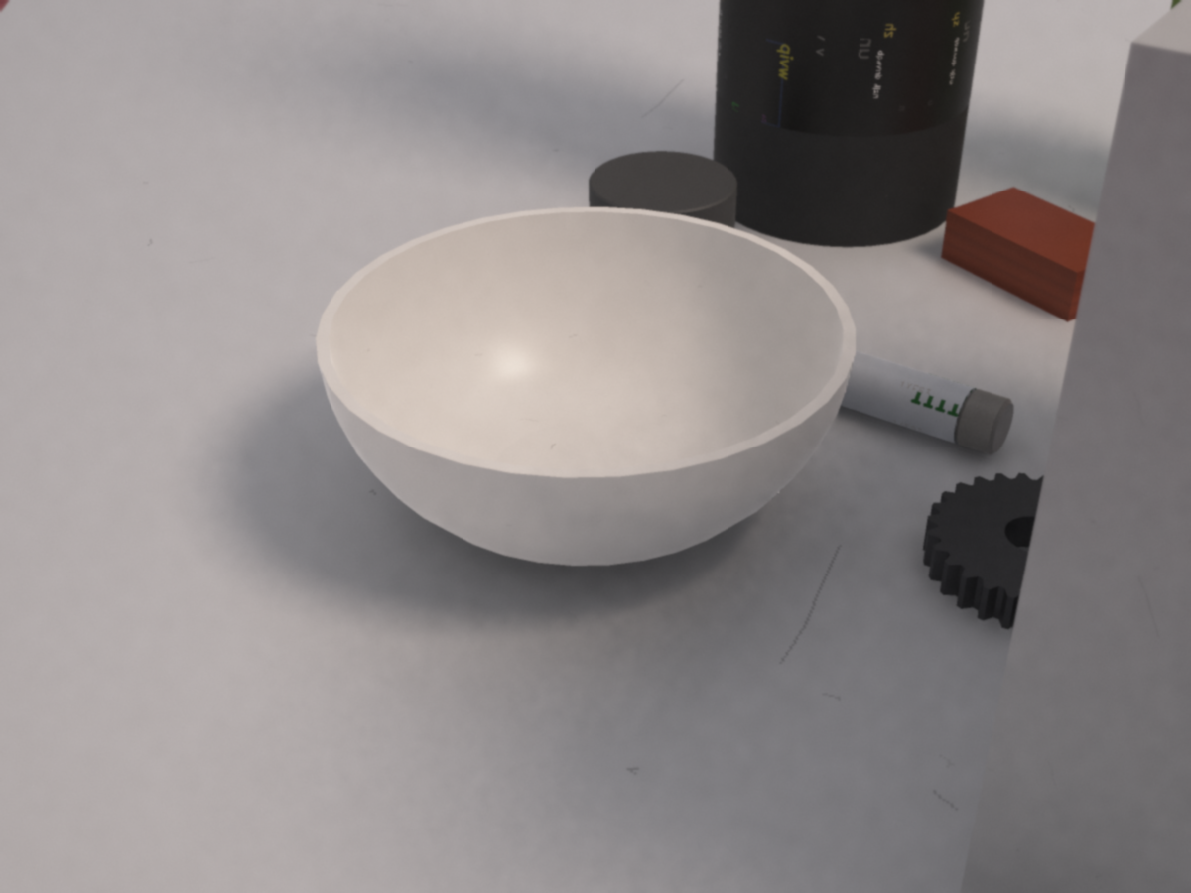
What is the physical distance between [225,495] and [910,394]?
0.186 m

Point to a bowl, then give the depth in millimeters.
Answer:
(586, 378), 423 millimeters

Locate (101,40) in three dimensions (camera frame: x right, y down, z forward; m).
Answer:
(-0.227, -0.186, 0.686)

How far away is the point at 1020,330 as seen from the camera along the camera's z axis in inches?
18.18

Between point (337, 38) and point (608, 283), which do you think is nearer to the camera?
point (608, 283)

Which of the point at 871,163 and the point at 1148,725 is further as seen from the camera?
the point at 871,163

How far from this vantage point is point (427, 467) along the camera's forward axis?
32.3 cm

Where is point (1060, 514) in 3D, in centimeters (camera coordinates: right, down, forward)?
(6.8, 1.0, 21.8)

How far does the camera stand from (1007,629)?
1.140ft

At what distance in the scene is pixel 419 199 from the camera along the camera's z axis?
542mm

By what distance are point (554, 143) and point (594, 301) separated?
0.177m

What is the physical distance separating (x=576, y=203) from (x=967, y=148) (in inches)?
6.24

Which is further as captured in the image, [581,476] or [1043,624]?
[581,476]

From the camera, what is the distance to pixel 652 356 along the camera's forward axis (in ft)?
1.385

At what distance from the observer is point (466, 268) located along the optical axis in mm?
415

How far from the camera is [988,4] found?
0.722 m

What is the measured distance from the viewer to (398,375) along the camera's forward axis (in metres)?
0.398

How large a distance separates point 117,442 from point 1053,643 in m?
0.276
